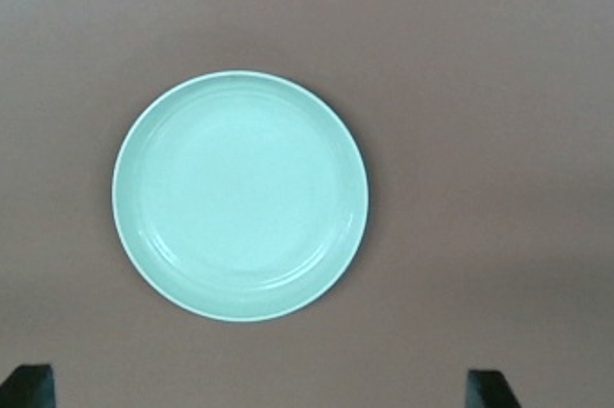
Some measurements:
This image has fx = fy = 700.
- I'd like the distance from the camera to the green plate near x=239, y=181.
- Maybe 56 cm.
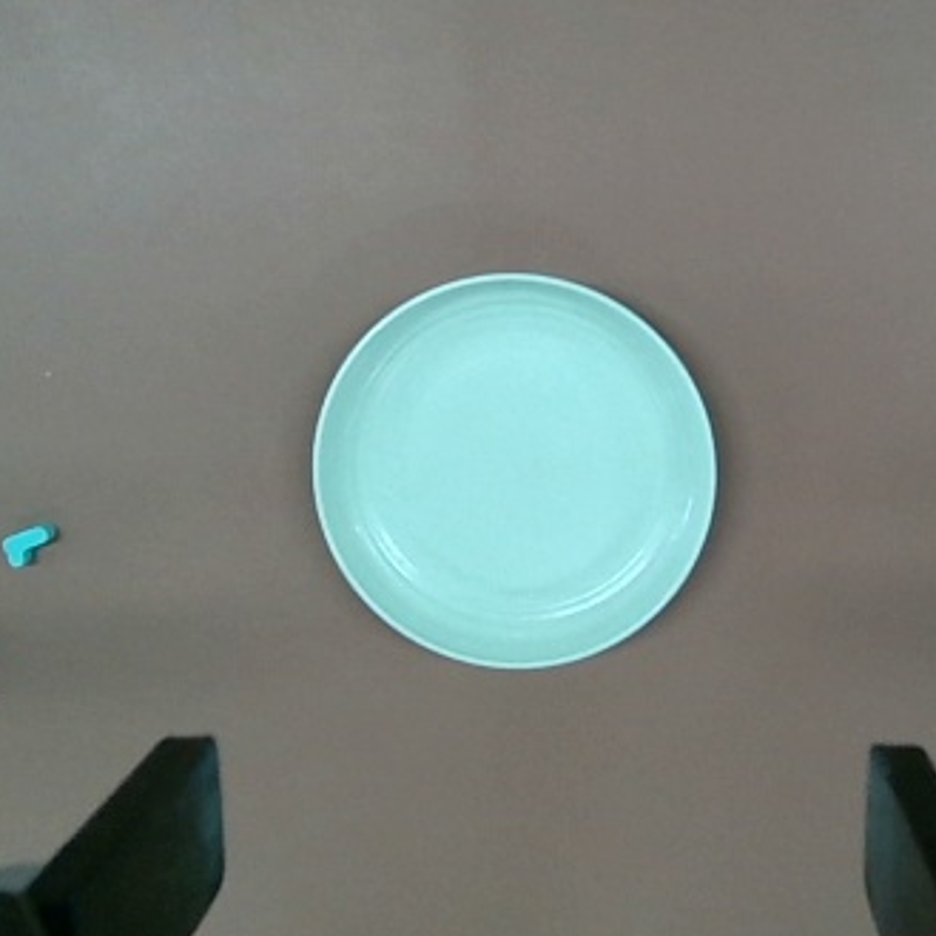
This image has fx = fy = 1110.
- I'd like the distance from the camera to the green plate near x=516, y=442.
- Maybe 56 cm.
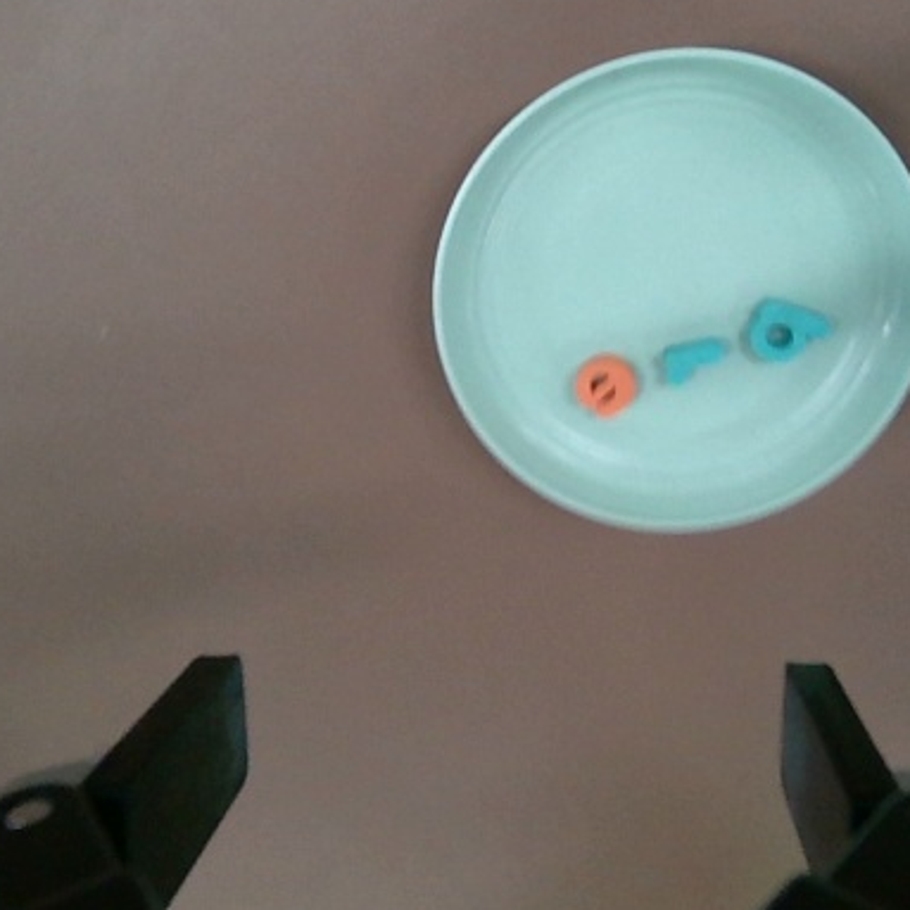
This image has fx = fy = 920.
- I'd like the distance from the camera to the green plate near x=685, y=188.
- Maybe 37 cm.
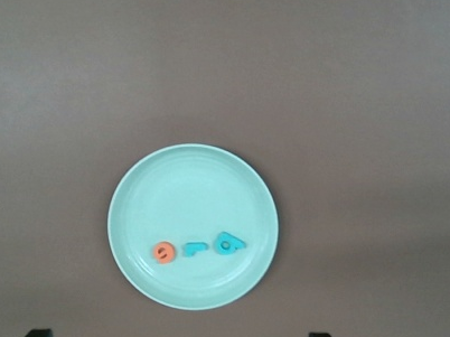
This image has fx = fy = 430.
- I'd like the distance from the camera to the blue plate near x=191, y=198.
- Maybe 52 cm.
